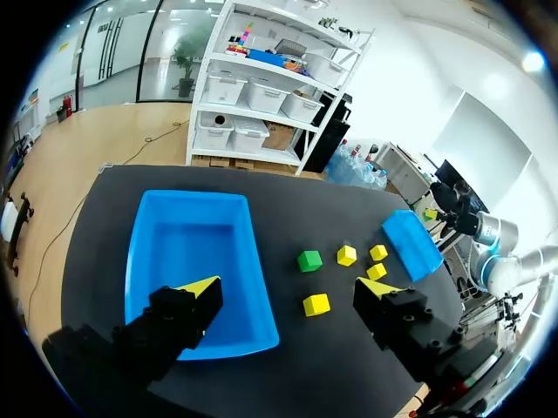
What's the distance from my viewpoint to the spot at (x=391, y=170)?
107.3 inches
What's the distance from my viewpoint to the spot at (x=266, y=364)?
7.5 inches
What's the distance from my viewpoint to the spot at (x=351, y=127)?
85.5 inches
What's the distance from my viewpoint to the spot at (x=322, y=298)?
10.6 inches
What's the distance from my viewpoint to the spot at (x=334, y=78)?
46.9 inches
